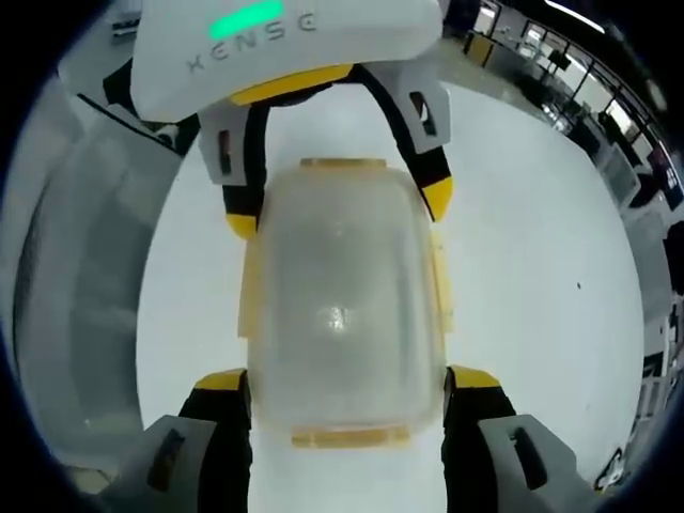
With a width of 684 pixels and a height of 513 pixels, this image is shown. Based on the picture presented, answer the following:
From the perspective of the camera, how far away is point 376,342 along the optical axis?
0.416 ft

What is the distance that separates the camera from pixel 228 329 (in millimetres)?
175

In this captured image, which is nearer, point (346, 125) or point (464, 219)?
point (464, 219)

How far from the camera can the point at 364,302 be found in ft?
0.444

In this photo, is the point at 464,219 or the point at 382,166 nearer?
the point at 382,166

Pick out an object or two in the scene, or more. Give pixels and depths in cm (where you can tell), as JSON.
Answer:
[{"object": "container", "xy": [340, 299], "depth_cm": 13.6}, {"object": "green light", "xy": [251, 19]}]

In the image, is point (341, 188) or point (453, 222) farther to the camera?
point (453, 222)

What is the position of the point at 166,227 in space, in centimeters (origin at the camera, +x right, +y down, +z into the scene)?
(-21.7, -4.3, 20.8)

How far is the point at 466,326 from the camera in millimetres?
184

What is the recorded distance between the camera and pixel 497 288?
198 mm

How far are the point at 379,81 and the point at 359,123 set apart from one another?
0.243m

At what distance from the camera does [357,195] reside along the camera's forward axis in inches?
6.01

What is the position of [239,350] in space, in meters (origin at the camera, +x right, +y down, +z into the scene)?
(-0.091, 0.075, 0.170)

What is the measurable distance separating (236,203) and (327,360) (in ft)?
0.352

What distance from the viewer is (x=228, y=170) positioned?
0.102m

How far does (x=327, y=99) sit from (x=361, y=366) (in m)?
0.374

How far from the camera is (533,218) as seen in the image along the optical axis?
23.6 cm
